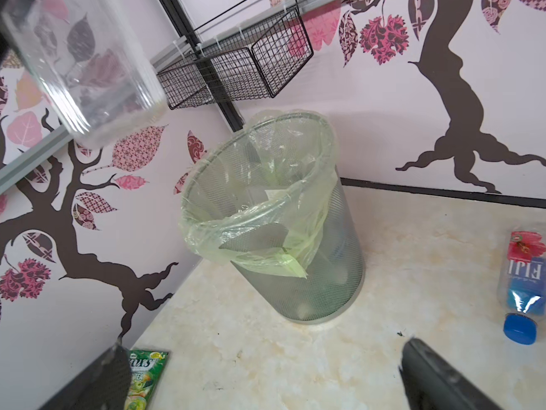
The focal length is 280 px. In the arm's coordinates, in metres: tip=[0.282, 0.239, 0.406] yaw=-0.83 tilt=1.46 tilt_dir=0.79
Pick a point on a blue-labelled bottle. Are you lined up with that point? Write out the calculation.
Blue-labelled bottle: at (525, 278)
Going straight down, the gripper lands: below the image
Error right in the image ≈ 0.230 m
Error up in the image ≈ 0.195 m
Image right, in the arm's axes = (cos(yaw), sin(yaw)) = (cos(-0.83), sin(-0.83)) = (0.675, -0.738)
Image up, in the arm's axes = (-sin(yaw), cos(yaw)) = (0.738, 0.675)
Move = error right · image right + error up · image up = 0.230 · (0.675, -0.738) + 0.195 · (0.738, 0.675) = (0.299, -0.038) m
New position = tip + move = (0.282, 0.239) + (0.299, -0.038) = (0.581, 0.201) m
Length of the move = √(0.299² + (-0.038)²) = 0.301 m
Lined up (within 0.02 m)? 0.301 ≥ 0.02, so no
